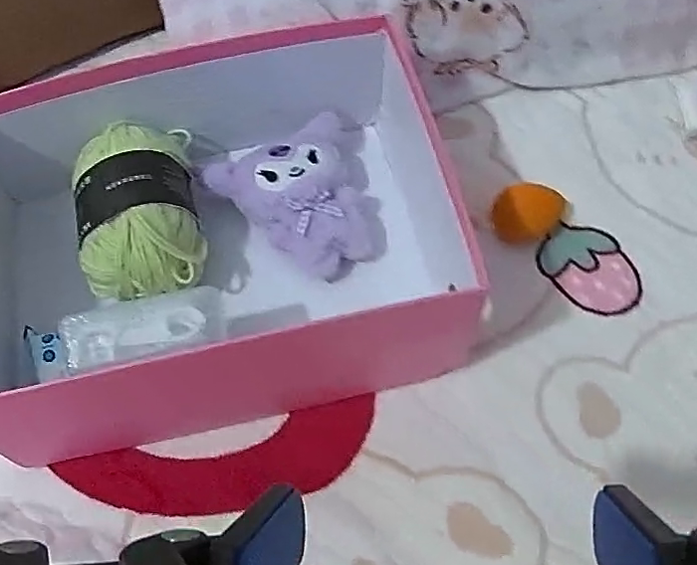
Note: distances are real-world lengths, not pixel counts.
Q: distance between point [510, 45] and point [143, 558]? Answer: approximately 50.2 cm
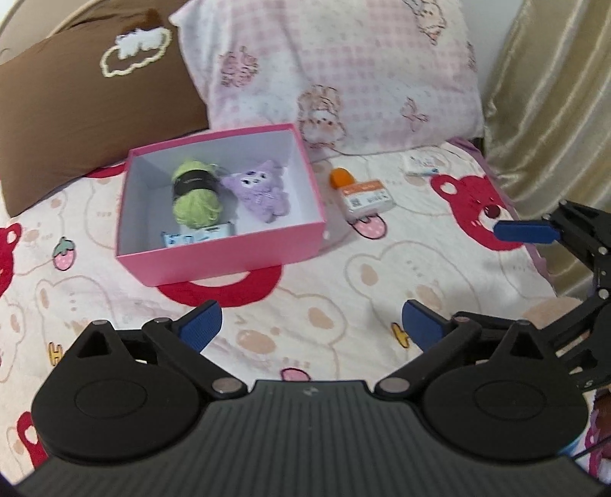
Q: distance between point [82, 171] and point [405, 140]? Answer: approximately 72.6 cm
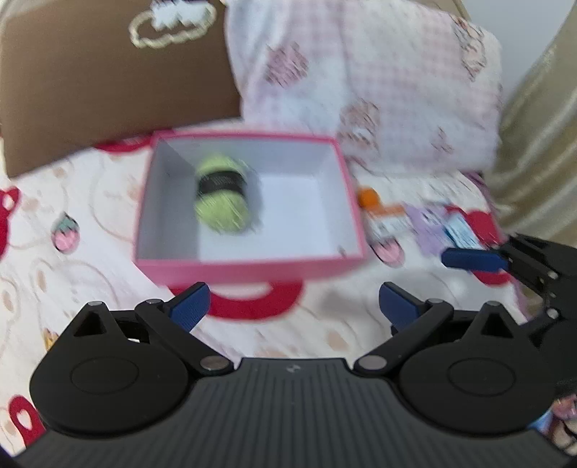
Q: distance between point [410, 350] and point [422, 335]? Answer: approximately 0.9 cm
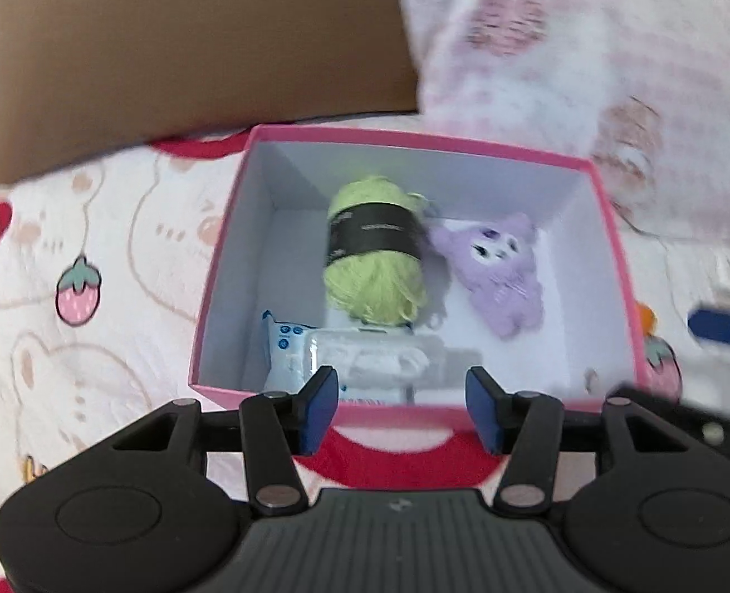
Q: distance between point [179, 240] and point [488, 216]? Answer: approximately 30.4 cm
